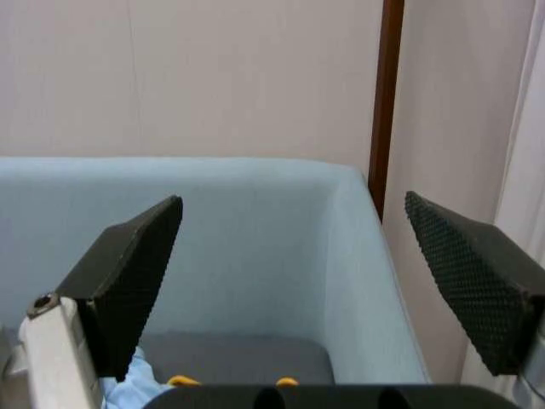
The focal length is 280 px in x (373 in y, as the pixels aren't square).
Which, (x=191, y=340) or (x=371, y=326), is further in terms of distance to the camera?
(x=191, y=340)

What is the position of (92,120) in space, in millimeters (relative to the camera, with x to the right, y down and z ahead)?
(-551, -200, 846)

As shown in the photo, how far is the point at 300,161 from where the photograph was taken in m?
0.799

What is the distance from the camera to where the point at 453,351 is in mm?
995

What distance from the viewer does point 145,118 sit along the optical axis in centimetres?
83.9

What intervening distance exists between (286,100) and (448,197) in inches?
22.10

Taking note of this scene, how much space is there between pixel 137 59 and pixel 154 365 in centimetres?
63.8

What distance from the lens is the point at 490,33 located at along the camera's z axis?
0.764 m

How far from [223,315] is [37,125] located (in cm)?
73.5

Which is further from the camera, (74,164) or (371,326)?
(74,164)

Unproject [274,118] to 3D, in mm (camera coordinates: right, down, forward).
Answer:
(14, -197, 826)

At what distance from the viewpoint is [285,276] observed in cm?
77.4

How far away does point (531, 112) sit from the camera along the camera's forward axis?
2.389 feet

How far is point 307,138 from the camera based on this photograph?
83.5 centimetres

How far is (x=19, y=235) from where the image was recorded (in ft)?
2.587

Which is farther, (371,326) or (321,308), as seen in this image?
(321,308)

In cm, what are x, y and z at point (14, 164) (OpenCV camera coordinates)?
(-76.0, -9.5, 80.8)

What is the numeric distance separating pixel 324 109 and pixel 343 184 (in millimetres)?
193

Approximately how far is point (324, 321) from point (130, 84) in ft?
2.510

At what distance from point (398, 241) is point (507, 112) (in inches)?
16.47

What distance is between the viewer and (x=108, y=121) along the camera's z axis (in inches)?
33.25
